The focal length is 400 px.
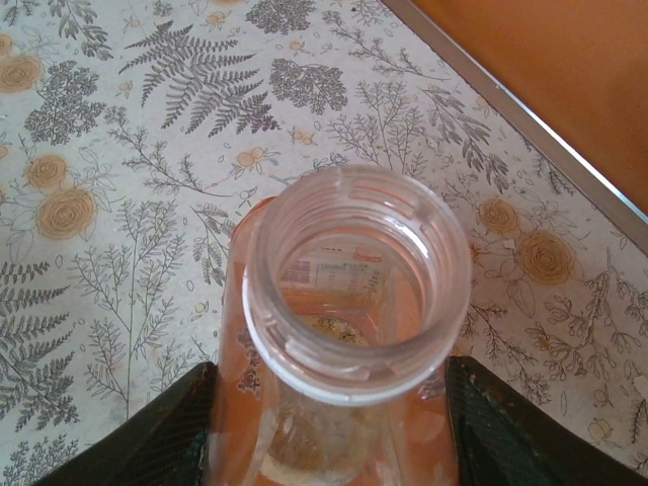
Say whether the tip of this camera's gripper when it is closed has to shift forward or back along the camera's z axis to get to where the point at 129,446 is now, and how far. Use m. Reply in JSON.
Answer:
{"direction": "back", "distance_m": 0.039}

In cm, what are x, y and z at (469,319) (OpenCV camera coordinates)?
(9.1, 4.6, 24.8)

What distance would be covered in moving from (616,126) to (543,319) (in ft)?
0.525

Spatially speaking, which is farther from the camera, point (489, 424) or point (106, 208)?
point (106, 208)

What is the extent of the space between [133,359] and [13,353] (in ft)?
0.236

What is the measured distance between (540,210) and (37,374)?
34.2cm

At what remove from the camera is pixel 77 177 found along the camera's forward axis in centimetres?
28.3

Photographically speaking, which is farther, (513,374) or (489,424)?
(513,374)

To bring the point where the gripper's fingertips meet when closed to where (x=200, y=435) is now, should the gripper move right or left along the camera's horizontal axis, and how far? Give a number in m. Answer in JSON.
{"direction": "left", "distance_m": 0.028}

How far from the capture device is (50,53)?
330 millimetres

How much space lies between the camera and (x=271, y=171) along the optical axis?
288mm

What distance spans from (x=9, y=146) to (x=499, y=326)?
1.216 ft

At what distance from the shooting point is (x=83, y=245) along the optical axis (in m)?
0.262

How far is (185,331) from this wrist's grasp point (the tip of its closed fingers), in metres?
0.171

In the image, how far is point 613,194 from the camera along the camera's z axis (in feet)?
0.964

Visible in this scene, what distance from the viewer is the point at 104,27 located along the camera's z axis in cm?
34.3

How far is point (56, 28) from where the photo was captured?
13.44 inches

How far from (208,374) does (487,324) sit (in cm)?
20.7

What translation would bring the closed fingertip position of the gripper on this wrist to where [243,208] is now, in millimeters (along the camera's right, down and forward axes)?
(-59, -59, 179)

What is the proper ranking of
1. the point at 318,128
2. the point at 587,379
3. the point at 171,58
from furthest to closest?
the point at 171,58, the point at 318,128, the point at 587,379

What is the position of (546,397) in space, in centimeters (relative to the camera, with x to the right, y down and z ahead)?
(13.0, 8.9, 23.0)

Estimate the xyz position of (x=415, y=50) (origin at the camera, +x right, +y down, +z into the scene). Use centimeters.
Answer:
(7.8, -17.1, 34.0)

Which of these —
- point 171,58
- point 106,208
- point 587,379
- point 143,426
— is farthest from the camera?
point 171,58

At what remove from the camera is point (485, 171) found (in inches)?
11.50

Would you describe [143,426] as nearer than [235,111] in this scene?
Yes

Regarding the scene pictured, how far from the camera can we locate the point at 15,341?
237 millimetres

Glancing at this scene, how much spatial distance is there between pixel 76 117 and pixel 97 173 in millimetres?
58
